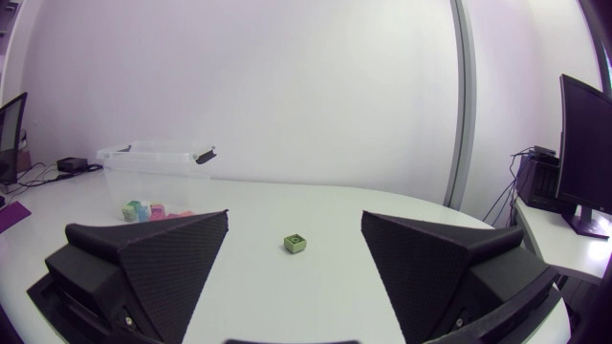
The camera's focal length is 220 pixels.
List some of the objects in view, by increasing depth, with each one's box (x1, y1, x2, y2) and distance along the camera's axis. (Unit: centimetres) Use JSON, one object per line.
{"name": "clear plastic bin", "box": [97, 141, 214, 220], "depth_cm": 37.8}
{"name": "small green box", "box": [284, 234, 307, 253], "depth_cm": 39.5}
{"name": "green block", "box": [121, 204, 137, 222], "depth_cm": 39.9}
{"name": "light blue block", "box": [138, 206, 150, 222], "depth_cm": 40.1}

